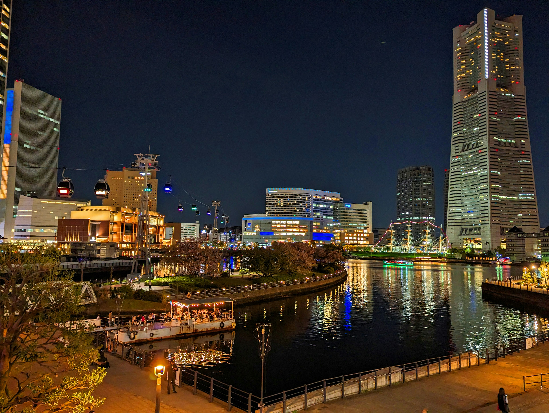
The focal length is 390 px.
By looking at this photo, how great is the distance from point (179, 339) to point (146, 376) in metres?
15.5

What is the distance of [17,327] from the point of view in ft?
38.3

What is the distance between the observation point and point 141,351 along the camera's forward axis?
23.5m

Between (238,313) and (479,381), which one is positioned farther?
(238,313)

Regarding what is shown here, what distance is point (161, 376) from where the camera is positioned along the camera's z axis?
13516 mm

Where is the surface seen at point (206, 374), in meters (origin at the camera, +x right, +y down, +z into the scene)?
(-4.57, 11.29, 26.27)

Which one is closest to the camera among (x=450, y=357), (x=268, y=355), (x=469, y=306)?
(x=450, y=357)

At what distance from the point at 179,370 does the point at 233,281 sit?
4592 cm

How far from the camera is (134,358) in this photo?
22672 mm

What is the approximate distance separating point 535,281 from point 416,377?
62615 millimetres

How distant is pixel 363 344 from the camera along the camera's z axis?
35.8 meters

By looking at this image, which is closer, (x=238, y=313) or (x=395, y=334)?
(x=395, y=334)

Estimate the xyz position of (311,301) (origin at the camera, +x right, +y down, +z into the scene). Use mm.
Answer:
(5737, 14941, 61031)

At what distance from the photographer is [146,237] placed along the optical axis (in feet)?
208

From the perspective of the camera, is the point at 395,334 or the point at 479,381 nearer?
the point at 479,381

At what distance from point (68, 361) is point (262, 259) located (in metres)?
60.1

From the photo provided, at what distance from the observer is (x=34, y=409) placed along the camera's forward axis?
10.4 metres

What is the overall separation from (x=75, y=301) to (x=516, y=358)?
26207mm

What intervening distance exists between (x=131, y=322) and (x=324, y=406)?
22019mm

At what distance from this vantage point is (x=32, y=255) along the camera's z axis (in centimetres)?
1295

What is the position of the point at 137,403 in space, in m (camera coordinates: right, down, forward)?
(-5.53, 7.97, 15.73)

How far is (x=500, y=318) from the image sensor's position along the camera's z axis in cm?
4834

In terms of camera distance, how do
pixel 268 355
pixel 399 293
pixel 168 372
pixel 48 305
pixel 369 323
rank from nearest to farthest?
pixel 48 305
pixel 168 372
pixel 268 355
pixel 369 323
pixel 399 293
